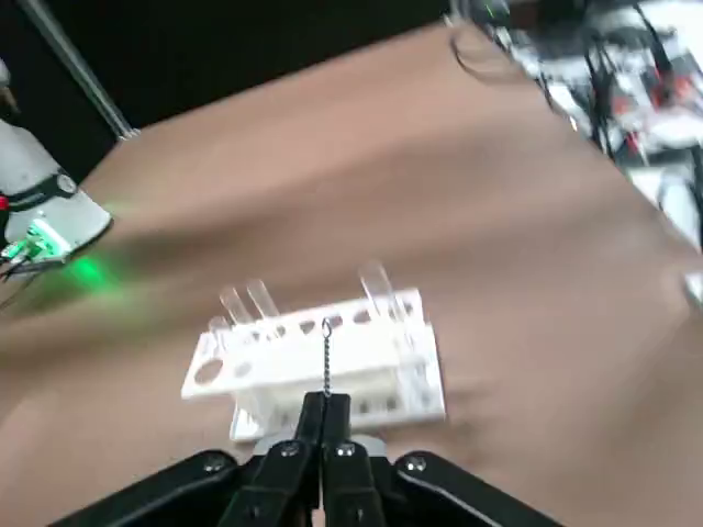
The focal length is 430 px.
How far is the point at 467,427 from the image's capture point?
0.374m

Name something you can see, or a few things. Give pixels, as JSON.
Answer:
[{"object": "test tube brush", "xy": [324, 350]}]

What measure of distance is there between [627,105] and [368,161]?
16.77 inches

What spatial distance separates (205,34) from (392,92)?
0.686 meters

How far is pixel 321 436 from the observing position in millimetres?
121

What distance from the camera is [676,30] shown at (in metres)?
0.787

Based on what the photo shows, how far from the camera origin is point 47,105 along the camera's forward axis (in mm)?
1223

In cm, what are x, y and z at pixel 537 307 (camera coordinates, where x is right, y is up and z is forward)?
(19.3, -4.5, 44.3)

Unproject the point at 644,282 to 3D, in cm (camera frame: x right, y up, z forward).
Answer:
(29.4, -1.8, 42.6)

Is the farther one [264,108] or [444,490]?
[264,108]

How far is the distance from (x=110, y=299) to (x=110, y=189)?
0.540m

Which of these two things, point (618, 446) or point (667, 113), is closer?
point (618, 446)

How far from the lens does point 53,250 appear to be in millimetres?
877

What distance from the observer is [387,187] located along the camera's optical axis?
708 millimetres

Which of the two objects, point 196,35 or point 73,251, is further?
point 196,35

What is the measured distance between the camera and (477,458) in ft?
1.157

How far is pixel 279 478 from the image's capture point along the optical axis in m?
0.097

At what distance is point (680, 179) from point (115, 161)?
1.396 metres
